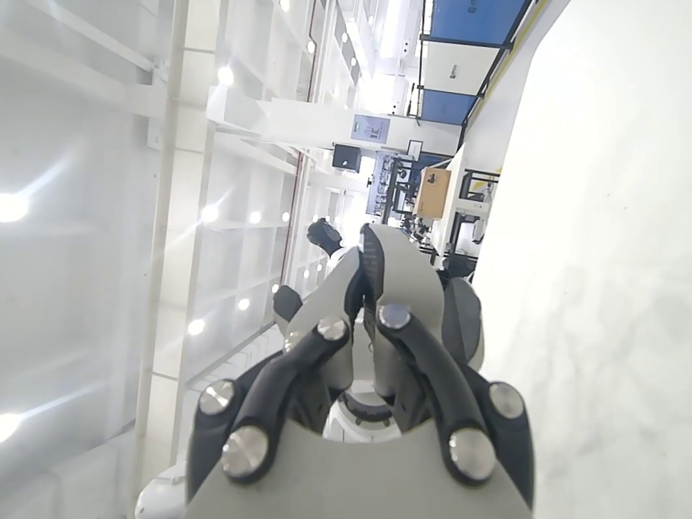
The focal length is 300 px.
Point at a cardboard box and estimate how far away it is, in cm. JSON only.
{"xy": [430, 202], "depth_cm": 164.6}
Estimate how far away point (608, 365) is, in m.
0.21
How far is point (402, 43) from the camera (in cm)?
534.9
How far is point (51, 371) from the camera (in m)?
2.80
